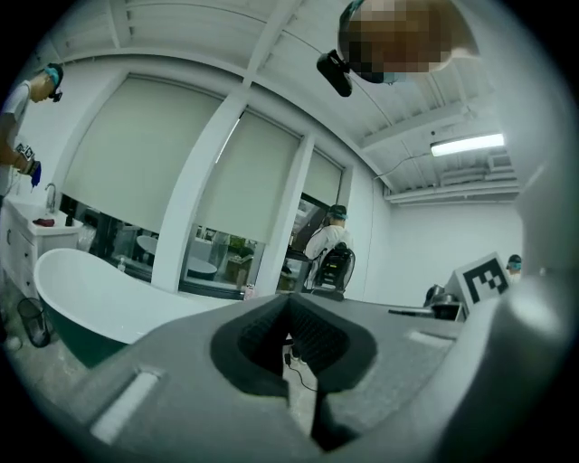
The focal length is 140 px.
the depth at point (308, 138), in centimetres? -> 152.9
the depth at point (172, 285), in centimetres? -> 90.4
the depth at point (235, 179), in centimetres? -> 132.2
the depth at point (233, 261), in centimetres? -> 158.0
the depth at point (235, 117), in centimetres? -> 111.6
the depth at point (176, 244), in centimetres? -> 93.6
